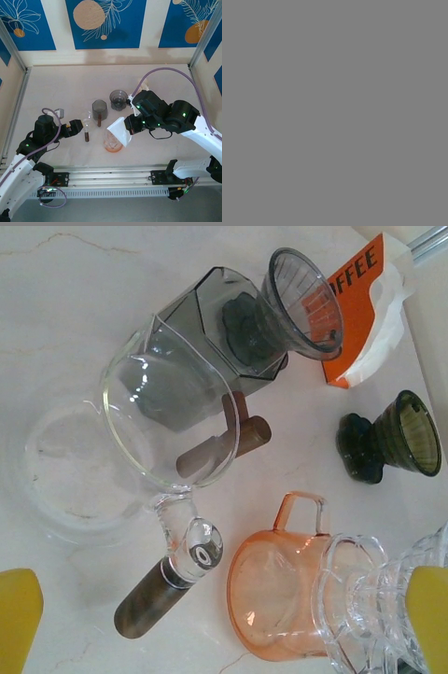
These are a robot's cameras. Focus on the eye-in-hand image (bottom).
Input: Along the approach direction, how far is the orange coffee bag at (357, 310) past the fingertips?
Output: Approx. 0.395 metres
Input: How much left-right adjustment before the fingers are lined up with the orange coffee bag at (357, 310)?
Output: Right: 0.162 metres
